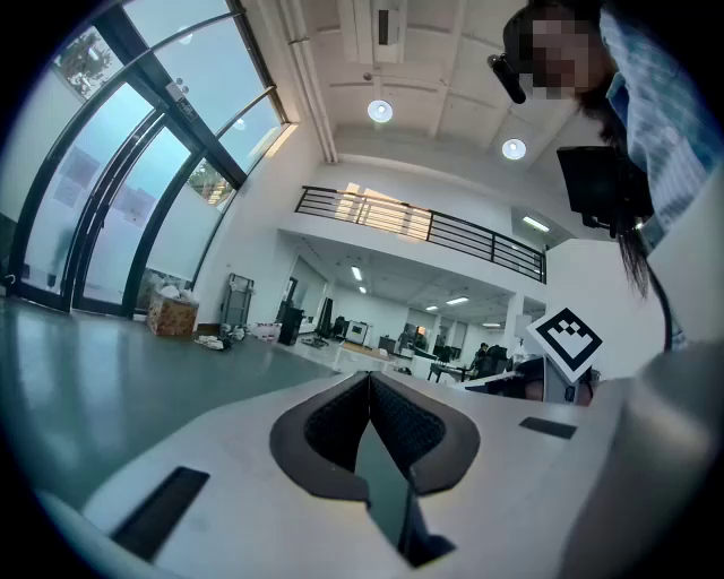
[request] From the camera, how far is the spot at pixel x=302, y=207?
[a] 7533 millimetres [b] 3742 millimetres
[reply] b
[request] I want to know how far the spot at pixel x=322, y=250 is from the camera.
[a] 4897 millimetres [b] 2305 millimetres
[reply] a
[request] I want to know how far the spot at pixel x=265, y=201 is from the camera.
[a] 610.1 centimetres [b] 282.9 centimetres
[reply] b
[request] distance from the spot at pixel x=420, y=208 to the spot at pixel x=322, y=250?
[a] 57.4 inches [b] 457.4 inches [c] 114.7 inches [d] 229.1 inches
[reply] c
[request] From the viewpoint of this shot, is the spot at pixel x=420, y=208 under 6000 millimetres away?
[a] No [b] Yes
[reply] b
